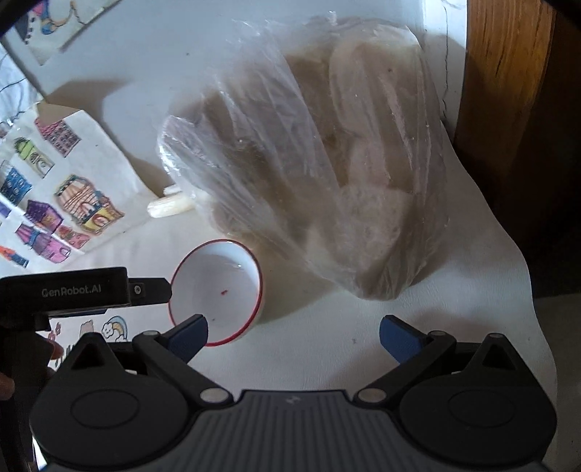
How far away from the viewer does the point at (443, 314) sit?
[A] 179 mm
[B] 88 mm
A
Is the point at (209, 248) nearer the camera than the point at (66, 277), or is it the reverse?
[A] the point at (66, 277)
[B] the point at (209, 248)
A
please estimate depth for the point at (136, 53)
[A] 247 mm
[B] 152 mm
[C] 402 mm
B
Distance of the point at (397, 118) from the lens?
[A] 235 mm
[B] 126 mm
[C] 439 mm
B
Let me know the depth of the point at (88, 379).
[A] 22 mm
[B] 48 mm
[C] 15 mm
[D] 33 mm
B
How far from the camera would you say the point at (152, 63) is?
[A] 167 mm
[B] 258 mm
A
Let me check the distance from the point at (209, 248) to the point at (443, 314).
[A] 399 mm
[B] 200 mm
B
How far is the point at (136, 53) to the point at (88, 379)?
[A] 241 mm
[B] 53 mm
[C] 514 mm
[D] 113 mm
A
